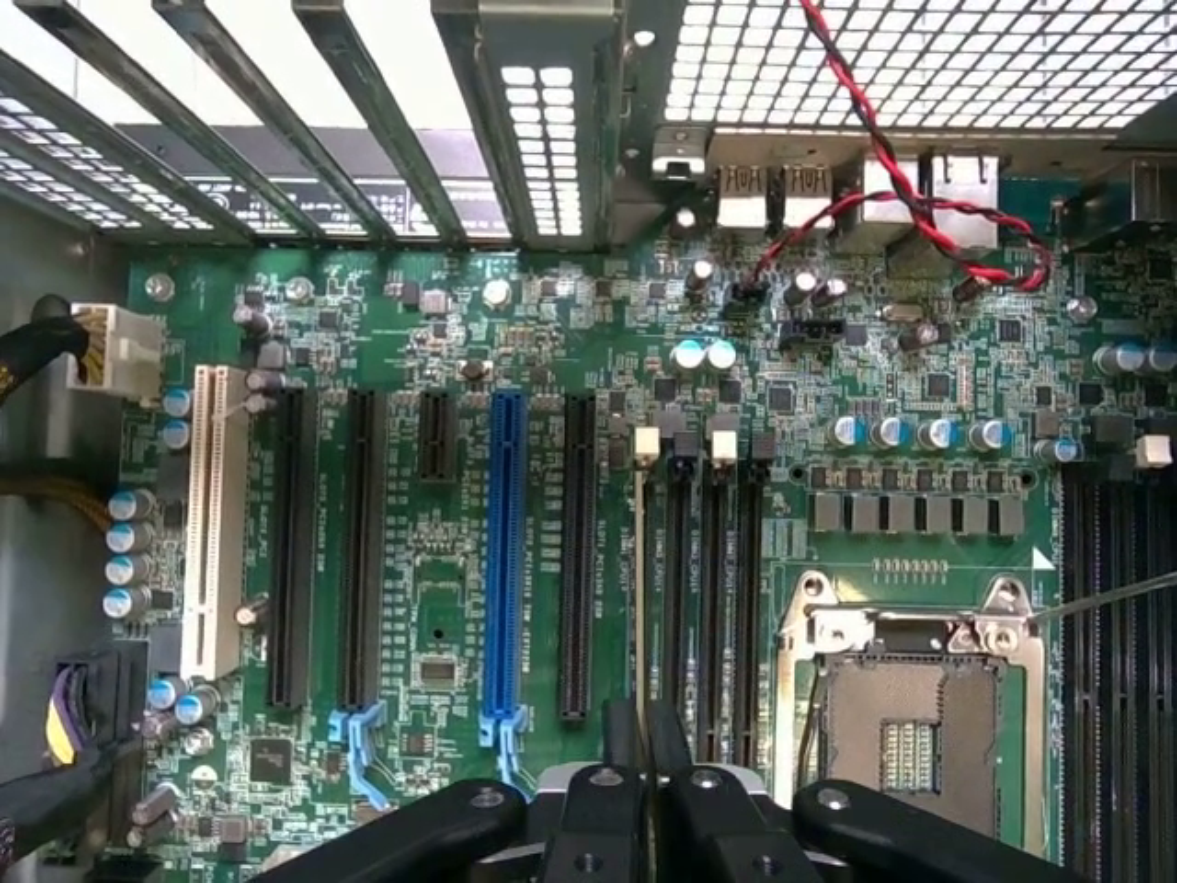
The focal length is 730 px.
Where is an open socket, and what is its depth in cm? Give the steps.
Pixel: (911, 727)
Edges: (777, 710), (1046, 715)
Span in pixels = sqrt((1046 - 777)**2 + (715 - 710)**2) = 269 px
Actual span ~ 7.7 cm
Distance = focal length * actual span / span in pixels = 730 * 7.7 / 269 = 20.9 cm
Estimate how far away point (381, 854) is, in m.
0.085
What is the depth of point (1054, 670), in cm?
20.6
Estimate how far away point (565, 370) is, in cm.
21.2
